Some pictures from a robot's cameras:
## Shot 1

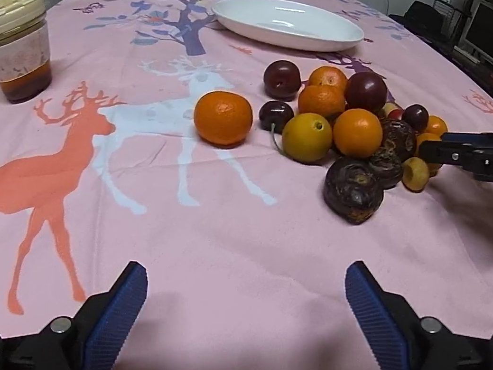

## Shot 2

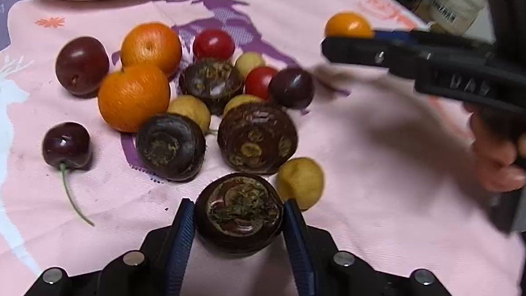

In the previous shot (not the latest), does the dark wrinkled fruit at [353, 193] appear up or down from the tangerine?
down
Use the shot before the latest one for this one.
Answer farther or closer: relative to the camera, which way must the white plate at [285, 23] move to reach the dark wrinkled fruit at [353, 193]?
closer
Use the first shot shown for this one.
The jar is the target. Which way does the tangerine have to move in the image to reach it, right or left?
left
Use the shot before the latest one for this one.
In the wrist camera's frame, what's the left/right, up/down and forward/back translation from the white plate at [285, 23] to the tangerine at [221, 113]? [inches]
left: 3 inches, down: 10 inches, back: 10 inches
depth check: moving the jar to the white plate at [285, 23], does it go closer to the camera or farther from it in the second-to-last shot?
farther
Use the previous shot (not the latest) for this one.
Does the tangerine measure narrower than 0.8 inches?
no
